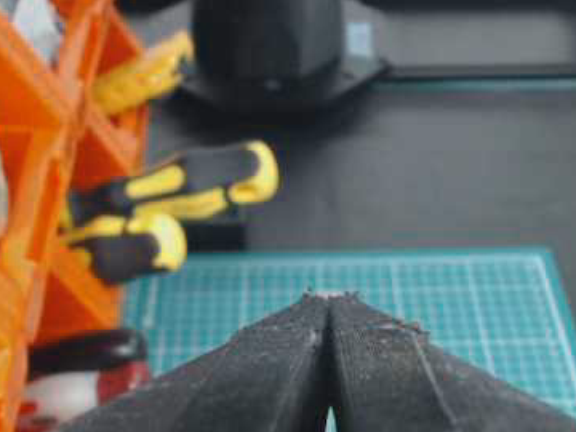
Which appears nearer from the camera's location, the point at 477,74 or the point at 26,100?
the point at 26,100

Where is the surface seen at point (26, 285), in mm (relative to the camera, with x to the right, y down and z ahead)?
(-74, 20, 291)

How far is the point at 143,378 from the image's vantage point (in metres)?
0.373

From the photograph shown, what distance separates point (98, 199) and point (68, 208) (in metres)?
0.014

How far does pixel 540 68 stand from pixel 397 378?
0.788 m

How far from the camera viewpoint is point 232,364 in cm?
11.1

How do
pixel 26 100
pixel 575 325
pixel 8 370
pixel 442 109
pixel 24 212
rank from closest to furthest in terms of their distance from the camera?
1. pixel 8 370
2. pixel 24 212
3. pixel 26 100
4. pixel 575 325
5. pixel 442 109

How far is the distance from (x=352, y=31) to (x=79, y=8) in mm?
486

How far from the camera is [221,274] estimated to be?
66.9 cm

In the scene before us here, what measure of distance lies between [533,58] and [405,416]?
2.787ft

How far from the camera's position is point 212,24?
0.813 meters

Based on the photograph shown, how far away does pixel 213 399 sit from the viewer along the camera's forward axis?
95 millimetres

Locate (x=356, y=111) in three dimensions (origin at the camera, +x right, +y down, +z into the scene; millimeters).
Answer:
(55, -84, 823)

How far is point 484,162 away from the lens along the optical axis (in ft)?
2.517

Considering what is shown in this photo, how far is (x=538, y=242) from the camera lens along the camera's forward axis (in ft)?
2.266

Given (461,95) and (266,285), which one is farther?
(461,95)

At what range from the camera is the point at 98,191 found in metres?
0.457

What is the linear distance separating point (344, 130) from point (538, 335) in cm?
25.4

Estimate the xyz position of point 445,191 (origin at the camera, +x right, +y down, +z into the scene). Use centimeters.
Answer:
(11.4, -1.8, 73.8)

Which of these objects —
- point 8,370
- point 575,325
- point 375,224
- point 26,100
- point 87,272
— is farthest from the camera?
point 375,224

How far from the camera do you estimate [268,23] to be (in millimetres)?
794

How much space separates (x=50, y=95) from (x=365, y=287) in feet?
1.122
